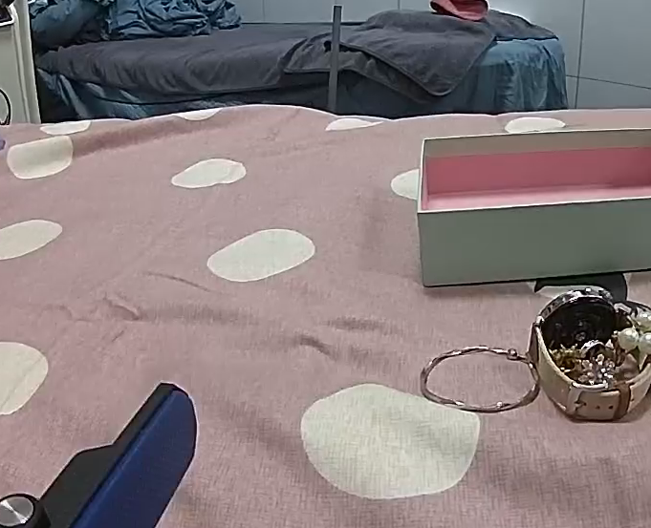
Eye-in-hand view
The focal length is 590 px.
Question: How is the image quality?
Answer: Evenly lit but slightly soft and grainy.

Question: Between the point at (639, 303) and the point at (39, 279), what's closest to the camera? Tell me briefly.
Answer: Closer: the point at (639, 303)

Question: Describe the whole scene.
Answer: A pink cloth with cream spots covers the surface in the foreground, with an open box with a pink interior, a thin bracelet, and a watch with a beige strap surrounding some small jewelry on the right. Part of a blue and black gripper shows at the lower left. In the background, a bed with dark grey and blue bedding stands against a pale wall.

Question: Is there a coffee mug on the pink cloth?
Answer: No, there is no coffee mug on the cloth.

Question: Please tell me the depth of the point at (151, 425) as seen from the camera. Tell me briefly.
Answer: Roughly 0.099 m.

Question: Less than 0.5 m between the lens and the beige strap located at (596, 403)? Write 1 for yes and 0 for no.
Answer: 1

